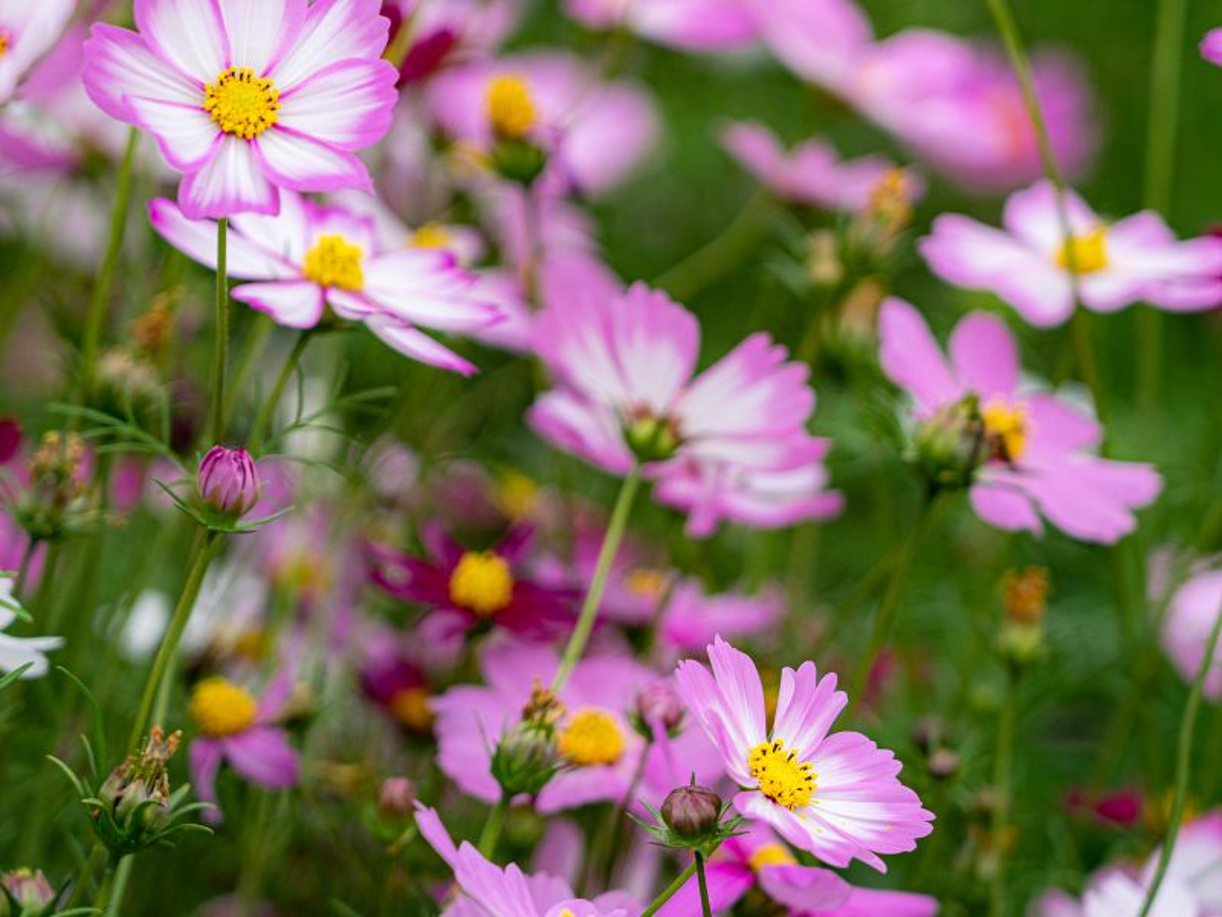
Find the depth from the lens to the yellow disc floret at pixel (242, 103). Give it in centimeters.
47.5
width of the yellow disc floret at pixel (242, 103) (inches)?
0.6
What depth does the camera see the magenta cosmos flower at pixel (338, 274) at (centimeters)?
50.8
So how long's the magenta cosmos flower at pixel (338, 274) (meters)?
0.076
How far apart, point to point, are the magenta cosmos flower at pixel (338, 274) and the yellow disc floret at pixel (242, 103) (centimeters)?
4.7
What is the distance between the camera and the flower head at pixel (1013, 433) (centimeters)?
55.5
